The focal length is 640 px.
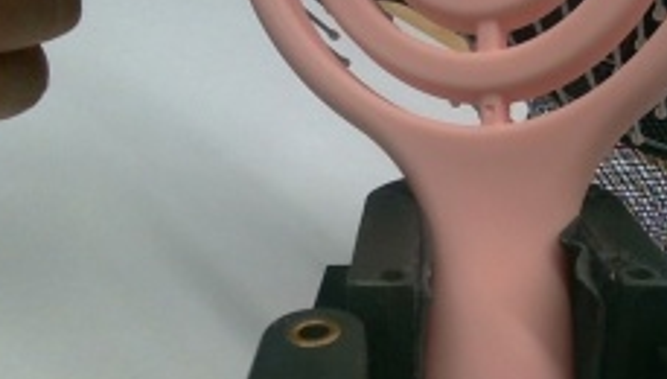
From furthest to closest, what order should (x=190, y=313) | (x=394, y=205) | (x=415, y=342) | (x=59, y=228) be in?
1. (x=59, y=228)
2. (x=190, y=313)
3. (x=394, y=205)
4. (x=415, y=342)

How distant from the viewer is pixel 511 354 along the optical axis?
8.2 cm

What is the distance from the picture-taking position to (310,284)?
0.833 feet

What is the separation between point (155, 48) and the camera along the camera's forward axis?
0.404 metres

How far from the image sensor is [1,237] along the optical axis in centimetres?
24.2

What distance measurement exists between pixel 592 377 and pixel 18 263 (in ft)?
0.692

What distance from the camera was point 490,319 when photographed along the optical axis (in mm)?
83

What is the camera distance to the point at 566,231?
0.084 metres

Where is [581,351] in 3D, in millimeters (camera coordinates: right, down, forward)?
(32, 21, 79)

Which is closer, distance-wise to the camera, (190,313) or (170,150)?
(190,313)

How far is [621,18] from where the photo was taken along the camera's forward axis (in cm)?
7.3

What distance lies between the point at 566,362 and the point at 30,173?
249mm

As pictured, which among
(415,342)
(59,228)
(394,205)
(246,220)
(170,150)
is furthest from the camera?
(170,150)

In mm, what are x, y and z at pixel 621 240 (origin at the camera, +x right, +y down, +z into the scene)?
(37, 7, 78)

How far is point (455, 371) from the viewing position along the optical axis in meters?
0.084

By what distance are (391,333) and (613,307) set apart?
0.084ft

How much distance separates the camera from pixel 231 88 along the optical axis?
1.258 ft

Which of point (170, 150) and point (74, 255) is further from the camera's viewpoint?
point (170, 150)

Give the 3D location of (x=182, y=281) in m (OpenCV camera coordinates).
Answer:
(-0.053, 0.033, 0.241)

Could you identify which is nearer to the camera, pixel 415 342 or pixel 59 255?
pixel 415 342

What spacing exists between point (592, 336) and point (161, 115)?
11.65 inches

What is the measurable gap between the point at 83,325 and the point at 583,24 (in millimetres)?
189

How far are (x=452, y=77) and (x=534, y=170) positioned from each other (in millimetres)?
17
